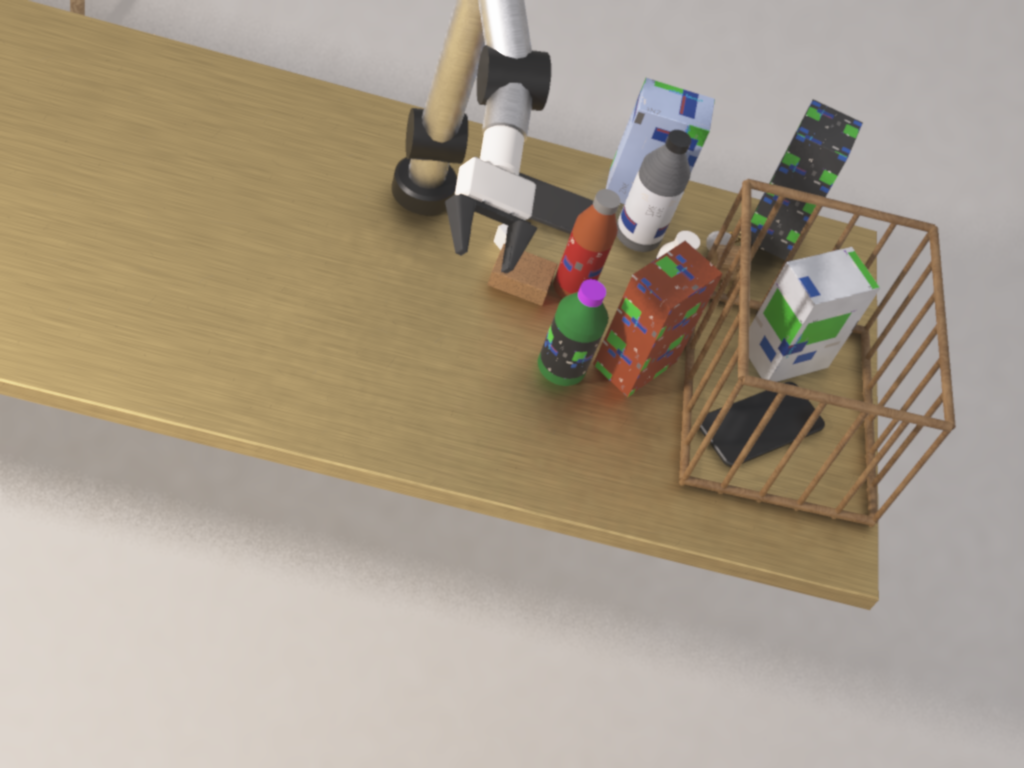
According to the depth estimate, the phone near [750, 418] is 1.83 m from the camera.
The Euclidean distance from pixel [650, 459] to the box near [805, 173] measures 0.43 m.
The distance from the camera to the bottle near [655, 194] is 1.88 m.
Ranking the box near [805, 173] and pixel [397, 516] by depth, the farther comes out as pixel [397, 516].
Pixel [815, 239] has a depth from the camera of 2.05 m.
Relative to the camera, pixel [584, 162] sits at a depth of 2.04 m.
